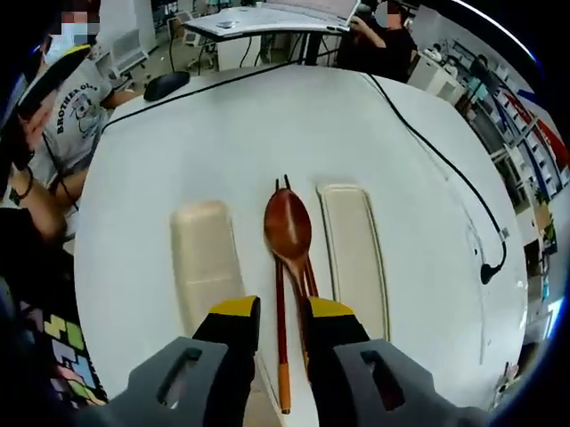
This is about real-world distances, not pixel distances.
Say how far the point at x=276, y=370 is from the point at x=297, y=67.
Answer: Roughly 0.493m.
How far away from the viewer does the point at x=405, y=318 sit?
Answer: I'd estimate 0.141m.
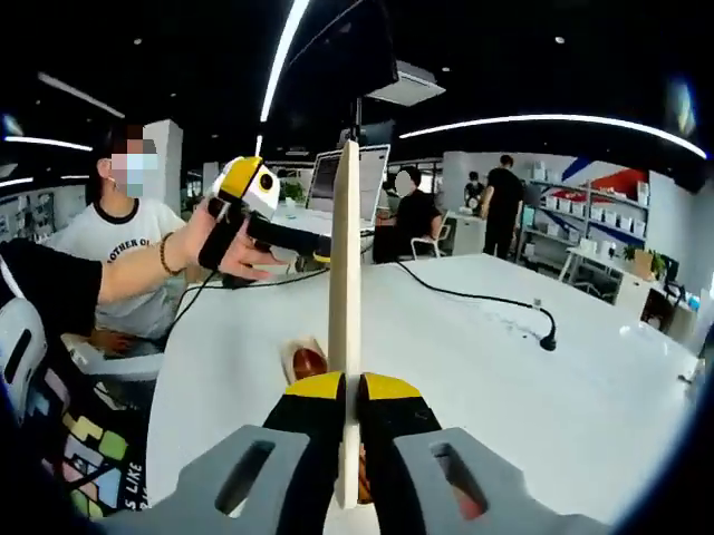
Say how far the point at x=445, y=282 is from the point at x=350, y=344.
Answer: Roughly 0.559m.
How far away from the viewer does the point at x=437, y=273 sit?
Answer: I'd estimate 0.675m.
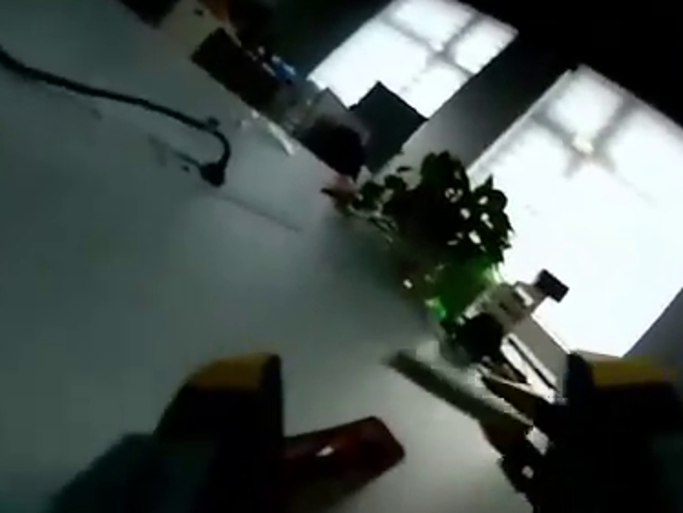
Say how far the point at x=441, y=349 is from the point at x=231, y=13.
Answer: Roughly 2.763m.
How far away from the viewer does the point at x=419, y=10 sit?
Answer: I'd estimate 3.318m.
